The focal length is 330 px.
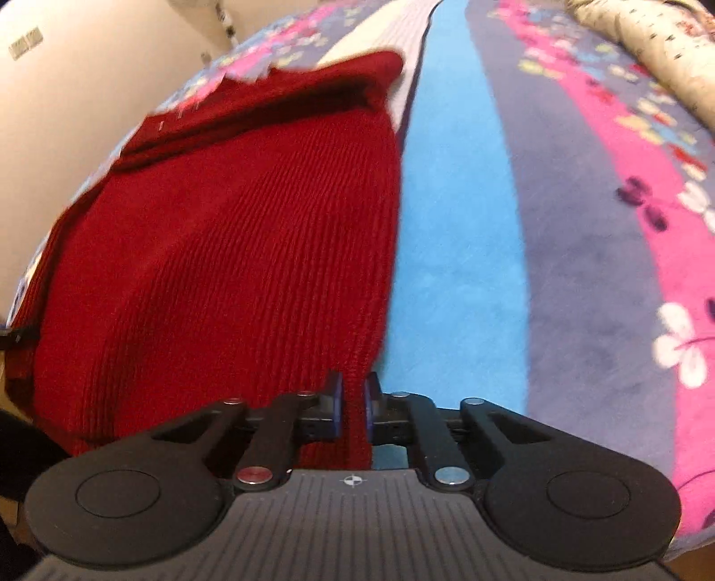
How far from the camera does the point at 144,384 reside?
0.179m

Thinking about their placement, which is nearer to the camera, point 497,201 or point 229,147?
point 497,201

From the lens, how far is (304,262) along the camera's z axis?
0.671ft

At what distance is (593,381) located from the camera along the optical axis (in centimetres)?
15.2

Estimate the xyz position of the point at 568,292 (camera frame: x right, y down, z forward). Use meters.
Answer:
(0.138, -0.005, 0.185)

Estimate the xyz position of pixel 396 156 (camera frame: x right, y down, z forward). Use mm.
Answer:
(35, -122, 265)

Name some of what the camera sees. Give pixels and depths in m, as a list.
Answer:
- sweater (224, 250): 0.223 m

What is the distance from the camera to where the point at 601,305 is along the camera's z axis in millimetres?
175

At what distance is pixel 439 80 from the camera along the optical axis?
0.384 m

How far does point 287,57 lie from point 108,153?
3.873 feet

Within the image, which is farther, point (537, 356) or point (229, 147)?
point (229, 147)

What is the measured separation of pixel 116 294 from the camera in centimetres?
24.8

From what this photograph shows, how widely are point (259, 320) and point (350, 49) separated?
63.3cm

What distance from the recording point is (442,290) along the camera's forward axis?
205mm

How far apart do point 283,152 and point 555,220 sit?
0.810 feet

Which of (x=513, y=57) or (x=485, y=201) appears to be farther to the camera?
(x=513, y=57)

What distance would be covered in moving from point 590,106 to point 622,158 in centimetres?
13.5

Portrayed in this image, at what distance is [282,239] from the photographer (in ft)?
0.718
